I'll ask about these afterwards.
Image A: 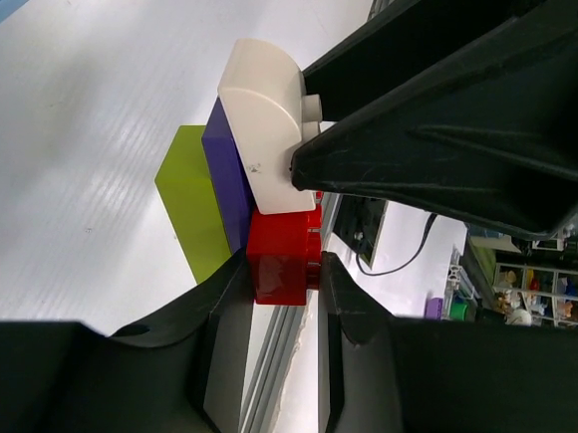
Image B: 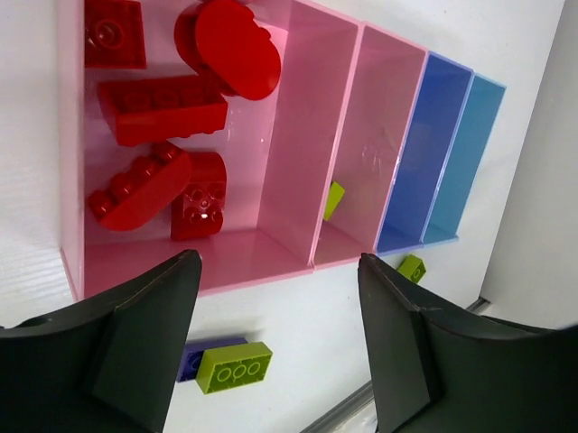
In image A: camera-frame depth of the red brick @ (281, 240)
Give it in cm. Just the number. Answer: 12.9
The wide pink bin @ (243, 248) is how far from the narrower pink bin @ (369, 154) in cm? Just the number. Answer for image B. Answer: 13.1
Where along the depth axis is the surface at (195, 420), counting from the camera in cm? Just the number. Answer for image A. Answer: 7.4
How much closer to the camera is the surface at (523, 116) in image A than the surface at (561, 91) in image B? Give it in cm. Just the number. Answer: 50.8
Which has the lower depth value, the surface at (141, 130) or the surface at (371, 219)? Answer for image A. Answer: surface at (141, 130)
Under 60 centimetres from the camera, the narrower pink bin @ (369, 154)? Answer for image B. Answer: Yep.
